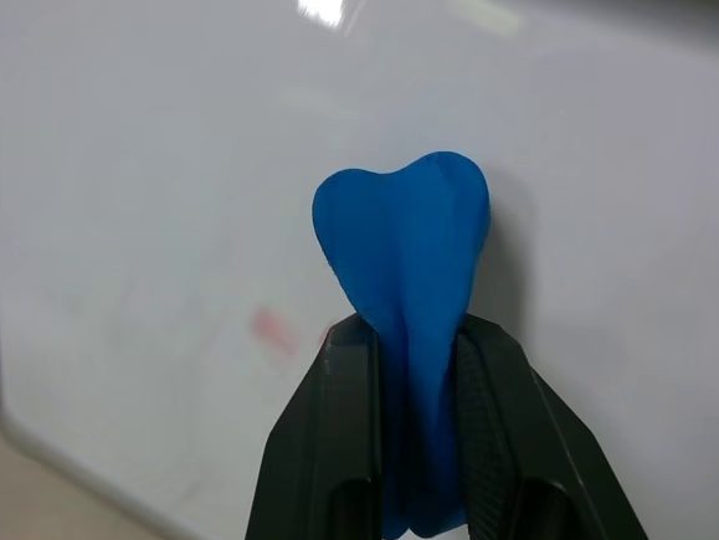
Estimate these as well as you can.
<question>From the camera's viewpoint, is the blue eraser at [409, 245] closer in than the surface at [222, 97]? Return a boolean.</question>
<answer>True</answer>
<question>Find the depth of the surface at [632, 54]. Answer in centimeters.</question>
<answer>~9.6 centimeters.</answer>
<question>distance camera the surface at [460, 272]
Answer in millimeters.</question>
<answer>~88 millimeters.</answer>
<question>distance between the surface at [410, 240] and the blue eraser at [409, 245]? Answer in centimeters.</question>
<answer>~0.1 centimeters.</answer>
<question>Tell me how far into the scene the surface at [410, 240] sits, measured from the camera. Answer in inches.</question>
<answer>~3.7 inches.</answer>
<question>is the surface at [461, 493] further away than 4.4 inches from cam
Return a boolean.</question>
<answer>False</answer>
